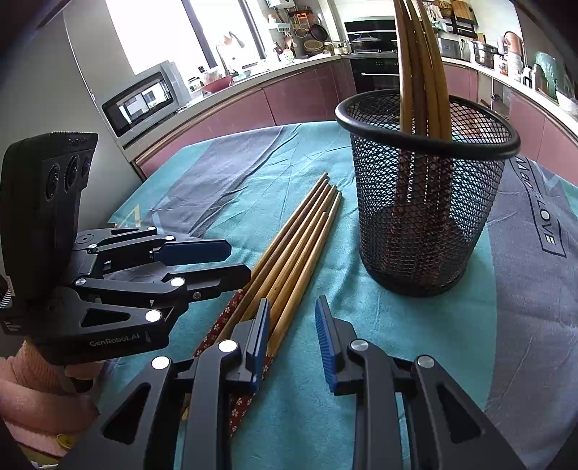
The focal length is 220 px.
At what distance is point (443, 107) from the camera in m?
0.08

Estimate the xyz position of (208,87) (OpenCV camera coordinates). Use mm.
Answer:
(-420, -835, 854)

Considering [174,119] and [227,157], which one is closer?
[227,157]

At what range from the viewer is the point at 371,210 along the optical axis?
104mm

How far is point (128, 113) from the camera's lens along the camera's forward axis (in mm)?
554

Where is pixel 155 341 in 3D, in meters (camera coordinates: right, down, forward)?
(-0.058, 0.039, 0.076)

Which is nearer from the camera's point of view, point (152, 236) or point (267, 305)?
point (267, 305)

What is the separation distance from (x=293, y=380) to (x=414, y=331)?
0.07 m

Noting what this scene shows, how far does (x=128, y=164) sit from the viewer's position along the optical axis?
1.426 ft

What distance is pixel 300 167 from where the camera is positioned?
241mm

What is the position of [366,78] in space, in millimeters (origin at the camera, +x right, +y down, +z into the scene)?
(749, -1696, 1607)

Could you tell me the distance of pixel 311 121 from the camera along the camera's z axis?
1.37 m

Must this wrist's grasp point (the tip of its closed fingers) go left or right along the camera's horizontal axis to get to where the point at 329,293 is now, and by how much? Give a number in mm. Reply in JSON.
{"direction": "right", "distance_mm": 23}

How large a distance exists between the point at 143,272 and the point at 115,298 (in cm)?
13.6

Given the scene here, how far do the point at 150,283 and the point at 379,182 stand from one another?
119mm

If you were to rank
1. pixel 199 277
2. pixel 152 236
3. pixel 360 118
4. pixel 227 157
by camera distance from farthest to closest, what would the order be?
pixel 227 157 > pixel 152 236 > pixel 199 277 > pixel 360 118

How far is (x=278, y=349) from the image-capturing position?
0.12m

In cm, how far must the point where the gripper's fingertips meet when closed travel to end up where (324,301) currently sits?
2.6

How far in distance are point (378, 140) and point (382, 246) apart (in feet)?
0.20

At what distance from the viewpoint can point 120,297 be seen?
0.09m

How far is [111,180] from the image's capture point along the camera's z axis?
404 millimetres

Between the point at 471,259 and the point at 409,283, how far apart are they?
6.0 cm

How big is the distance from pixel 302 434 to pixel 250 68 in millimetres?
2032

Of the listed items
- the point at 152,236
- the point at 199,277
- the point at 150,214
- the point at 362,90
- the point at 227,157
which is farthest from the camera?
the point at 362,90

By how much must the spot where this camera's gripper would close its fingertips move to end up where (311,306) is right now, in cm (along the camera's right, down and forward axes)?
(1.2, -0.2, 0.5)

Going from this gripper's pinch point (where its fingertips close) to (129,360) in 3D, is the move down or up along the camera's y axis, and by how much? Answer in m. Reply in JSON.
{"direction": "down", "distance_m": 0.059}

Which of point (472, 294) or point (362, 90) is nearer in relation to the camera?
point (472, 294)
